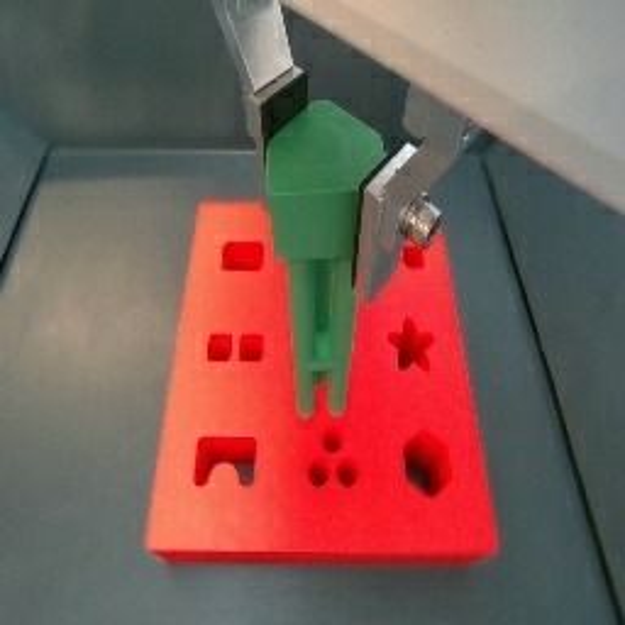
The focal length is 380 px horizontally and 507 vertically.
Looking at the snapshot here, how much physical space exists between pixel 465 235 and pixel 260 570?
0.326m

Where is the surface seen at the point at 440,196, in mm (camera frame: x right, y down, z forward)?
(158, -101, 443)

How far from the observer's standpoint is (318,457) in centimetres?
26.6

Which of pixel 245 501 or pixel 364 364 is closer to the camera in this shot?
pixel 245 501

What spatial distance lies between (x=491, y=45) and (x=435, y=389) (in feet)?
0.818

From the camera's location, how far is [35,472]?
0.304 meters

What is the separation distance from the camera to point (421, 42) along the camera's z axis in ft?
0.232

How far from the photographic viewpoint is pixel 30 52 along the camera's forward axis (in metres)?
0.388

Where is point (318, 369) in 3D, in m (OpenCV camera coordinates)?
(0.007, 0.023, 0.205)

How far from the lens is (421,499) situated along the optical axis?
0.256 meters

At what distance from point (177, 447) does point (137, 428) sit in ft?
0.251

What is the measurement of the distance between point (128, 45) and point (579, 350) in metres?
0.483

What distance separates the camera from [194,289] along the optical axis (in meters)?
0.320

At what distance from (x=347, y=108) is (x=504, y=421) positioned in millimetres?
290

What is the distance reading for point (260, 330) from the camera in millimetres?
305

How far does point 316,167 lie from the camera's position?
0.127 meters

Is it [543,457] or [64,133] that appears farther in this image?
[64,133]

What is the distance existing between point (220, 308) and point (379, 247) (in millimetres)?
217

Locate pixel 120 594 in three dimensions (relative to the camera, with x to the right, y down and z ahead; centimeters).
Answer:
(-13.3, 15.2, 27.1)

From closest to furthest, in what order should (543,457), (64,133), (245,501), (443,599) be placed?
(245,501)
(443,599)
(543,457)
(64,133)

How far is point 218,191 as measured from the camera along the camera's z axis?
17.15 inches

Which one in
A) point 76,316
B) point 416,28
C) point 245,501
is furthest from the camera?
point 76,316

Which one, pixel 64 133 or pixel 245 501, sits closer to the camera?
pixel 245 501
